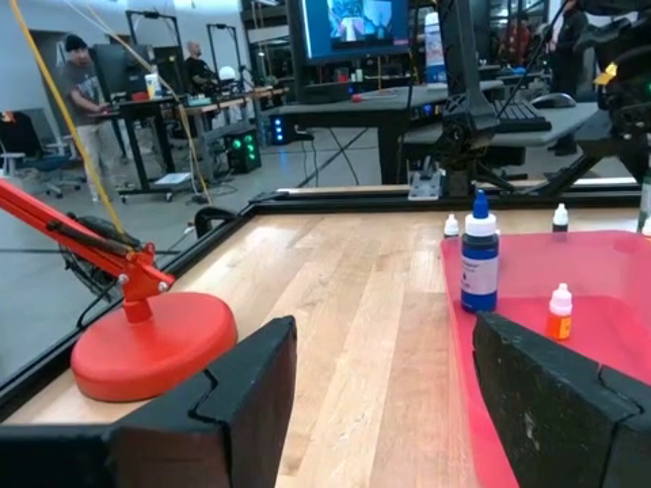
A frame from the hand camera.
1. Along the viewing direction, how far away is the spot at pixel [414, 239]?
~62.3 cm
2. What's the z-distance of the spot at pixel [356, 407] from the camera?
~32.8 cm
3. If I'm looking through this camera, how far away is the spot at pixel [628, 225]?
~59.0 cm
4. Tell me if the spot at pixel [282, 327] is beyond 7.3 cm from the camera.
Yes
